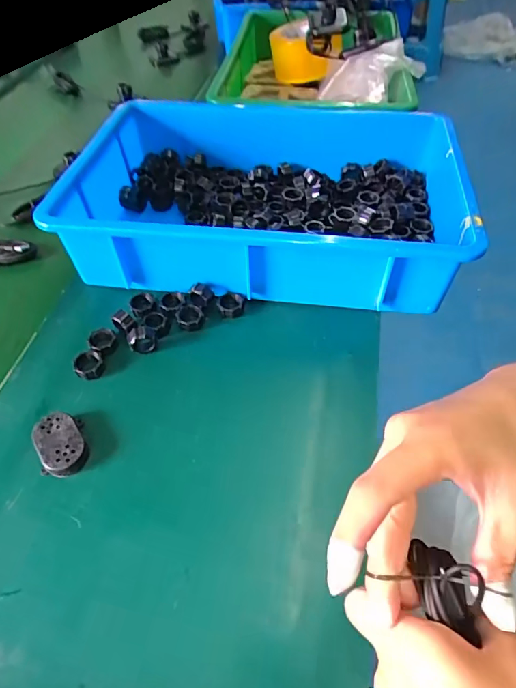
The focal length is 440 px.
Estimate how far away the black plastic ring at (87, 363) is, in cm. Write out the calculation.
Opposite edges: (73, 365), (104, 365)
Actual size ≈ 3.0 cm
Size in pixels = 104 - 73 = 31 px
Distance from the camera = focal length × actual size / size in pixels = 440 × 3.0 / 31 = 42.6 cm
